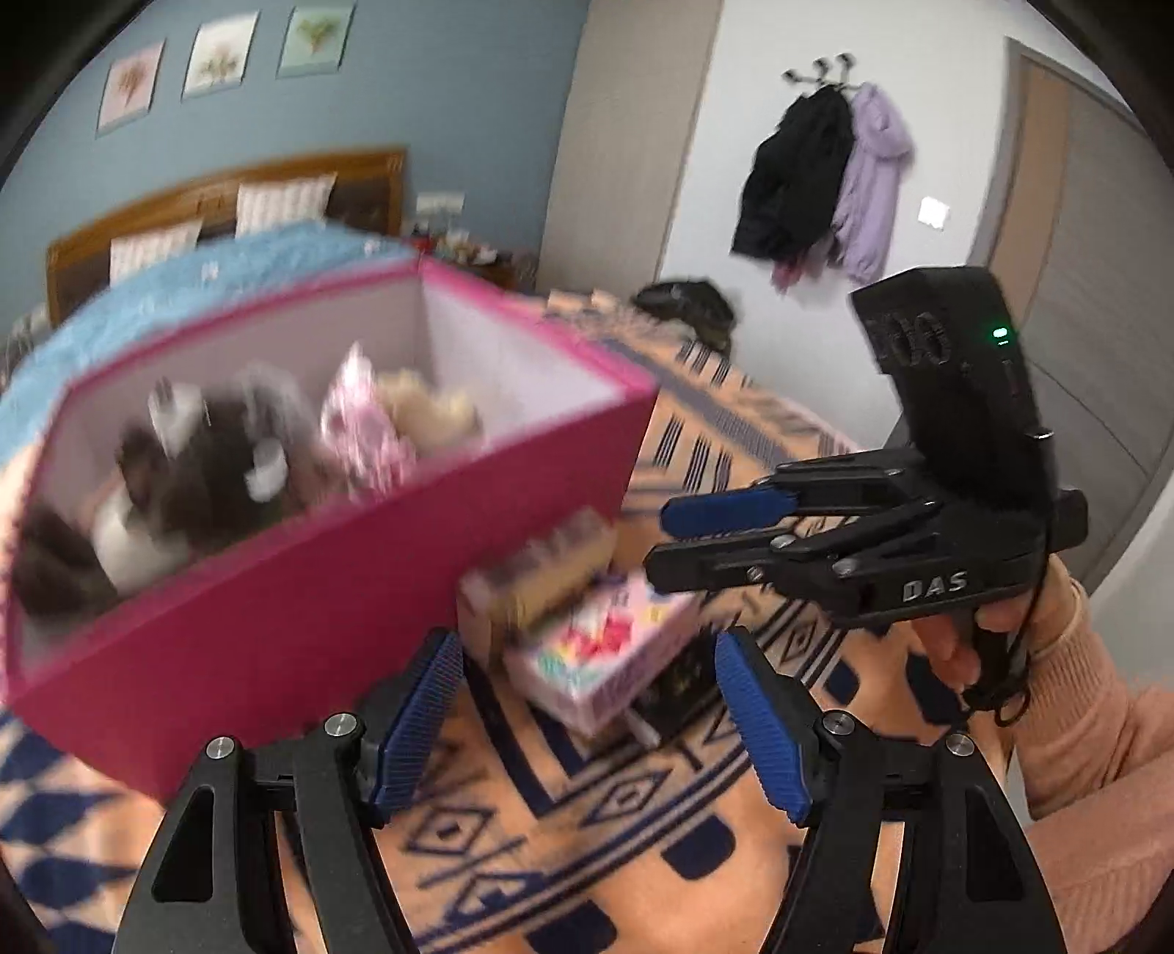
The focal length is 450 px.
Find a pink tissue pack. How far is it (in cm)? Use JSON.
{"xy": [585, 667], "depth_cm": 16.0}
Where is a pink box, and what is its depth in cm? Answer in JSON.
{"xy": [266, 637], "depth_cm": 11.2}
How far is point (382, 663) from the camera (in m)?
0.169
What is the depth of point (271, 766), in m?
0.059
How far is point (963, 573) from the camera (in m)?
0.101
